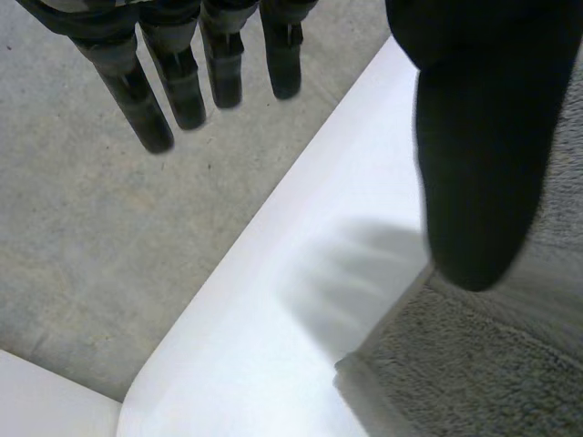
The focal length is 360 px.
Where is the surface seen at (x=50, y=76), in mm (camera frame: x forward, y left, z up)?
(448, 306, 183)

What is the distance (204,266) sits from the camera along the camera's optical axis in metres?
0.545

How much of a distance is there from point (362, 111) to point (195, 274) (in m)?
0.336

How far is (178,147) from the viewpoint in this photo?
0.511 metres

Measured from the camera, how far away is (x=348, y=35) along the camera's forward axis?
574 millimetres

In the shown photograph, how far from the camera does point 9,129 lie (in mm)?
441

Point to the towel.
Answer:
[437,365]

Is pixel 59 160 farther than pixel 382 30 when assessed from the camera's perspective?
No

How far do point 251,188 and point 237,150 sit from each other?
0.062 metres

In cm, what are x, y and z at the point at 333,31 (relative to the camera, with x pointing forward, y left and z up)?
(56.5, -6.6, 30.3)

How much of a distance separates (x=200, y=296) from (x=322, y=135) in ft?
0.982

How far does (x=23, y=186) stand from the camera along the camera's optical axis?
0.453m

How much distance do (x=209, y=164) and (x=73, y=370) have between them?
1.147 ft

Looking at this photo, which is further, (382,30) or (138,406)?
(382,30)

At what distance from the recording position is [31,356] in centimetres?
47.9

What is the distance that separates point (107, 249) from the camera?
496 millimetres

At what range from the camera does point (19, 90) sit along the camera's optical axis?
17.29 inches

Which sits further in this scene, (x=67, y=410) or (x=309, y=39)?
(x=309, y=39)
